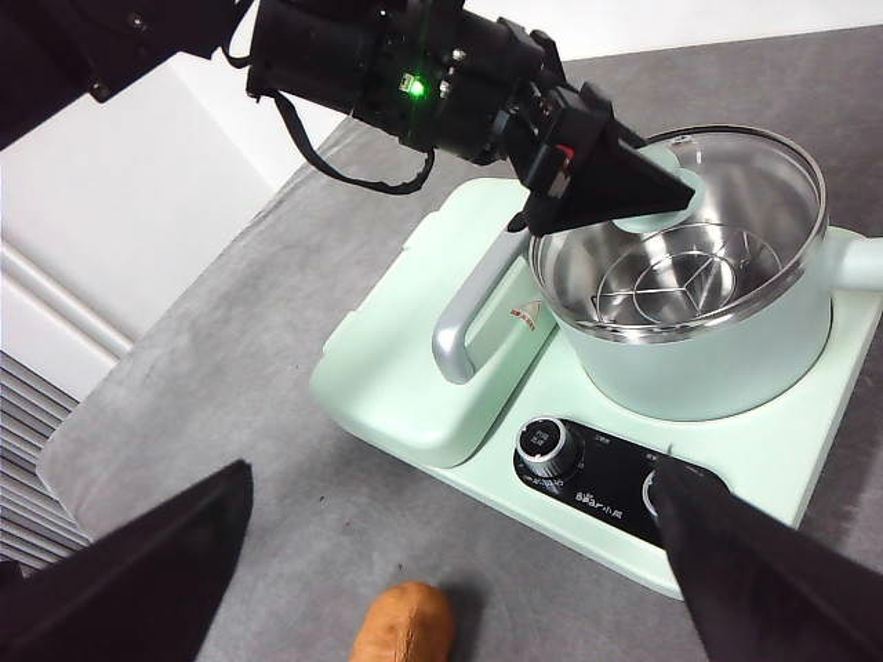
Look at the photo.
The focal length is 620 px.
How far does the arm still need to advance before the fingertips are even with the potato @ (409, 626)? 18.1 cm
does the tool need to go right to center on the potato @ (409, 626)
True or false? False
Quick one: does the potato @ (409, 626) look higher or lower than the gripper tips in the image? Lower
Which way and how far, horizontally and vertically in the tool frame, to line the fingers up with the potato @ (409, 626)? 2.7 cm left, 23.1 cm down
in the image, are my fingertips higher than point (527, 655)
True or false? True
